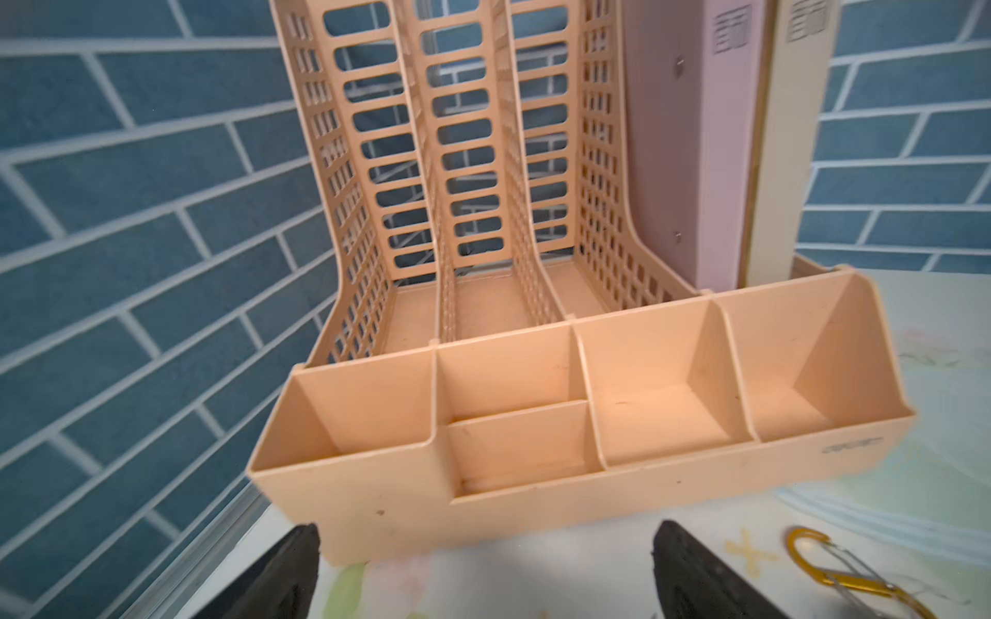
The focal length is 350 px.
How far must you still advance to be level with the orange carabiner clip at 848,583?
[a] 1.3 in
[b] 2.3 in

[a]

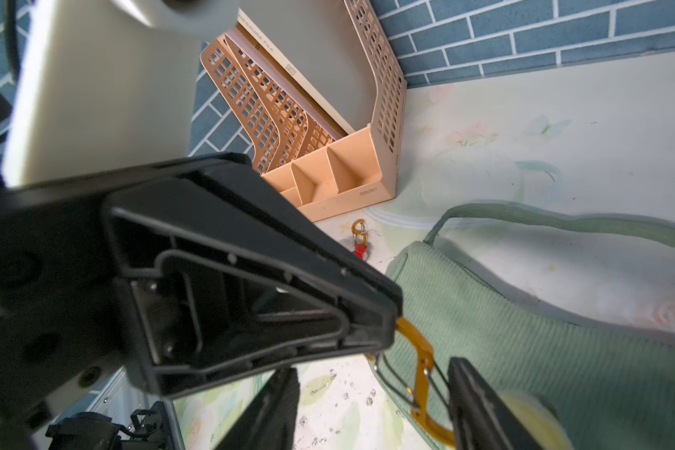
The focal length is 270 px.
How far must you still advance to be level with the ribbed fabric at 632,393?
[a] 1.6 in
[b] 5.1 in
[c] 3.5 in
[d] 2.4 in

[d]

